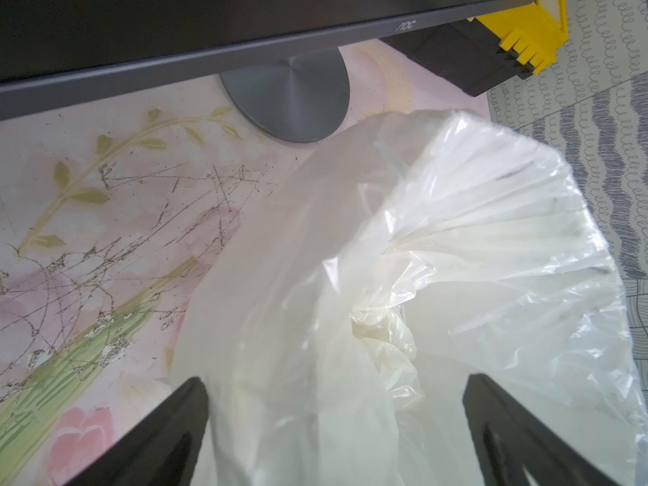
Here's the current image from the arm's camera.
Q: Please compute the straight-line distance between point <261, 92> and point <632, 367>.
a: 15 cm b: 42 cm c: 72 cm d: 25 cm
A: b
Q: Is the distance from the camera to point <465, 252> smaller than the distance from the camera to point <77, 137>?
a: Yes b: No
A: a
Q: Pick the nearer of point <261, 92> and point <561, 414>.
a: point <261, 92> b: point <561, 414>
A: b
